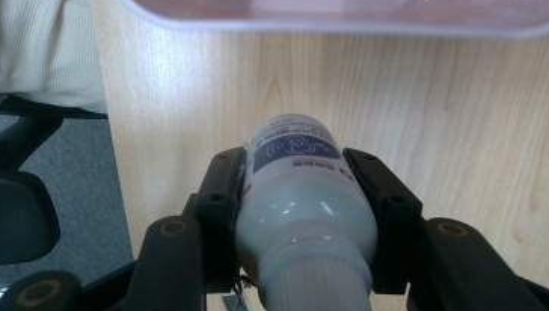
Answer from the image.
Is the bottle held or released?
Held between the gripper's fingers
Compute the depth difference, the point at x=17, y=89 minus the point at x=302, y=209. Report lengths in cm.
21.9 cm.
Ranking the point at x=436, y=76 and the blue label at x=294, y=150 by distance from the camera, which comes out farther?
The point at x=436, y=76.
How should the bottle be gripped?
Hold it around its body with firm but gentle pressure so it doesn't slip or get crushed.
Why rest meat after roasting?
Resting lets the juices settle so that less is lost when the meat is cut.
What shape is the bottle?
Cylindrical with rounded shoulders
